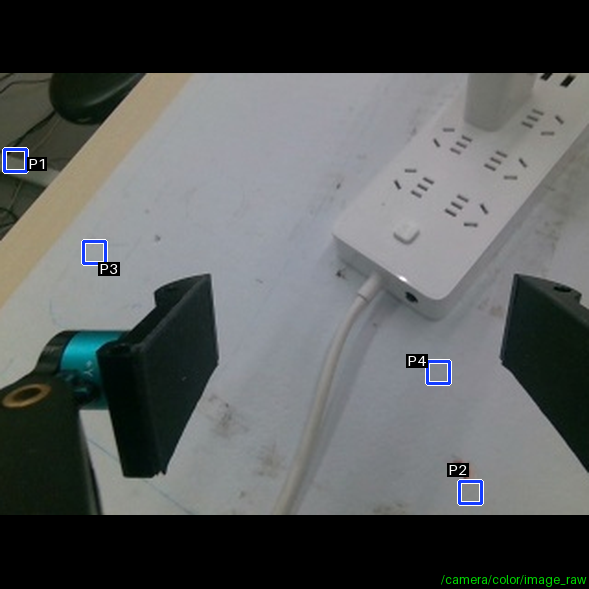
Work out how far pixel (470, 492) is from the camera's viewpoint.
7.7 inches
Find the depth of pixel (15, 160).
63.1 inches
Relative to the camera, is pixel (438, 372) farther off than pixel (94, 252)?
nope
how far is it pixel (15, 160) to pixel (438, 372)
73.9 inches
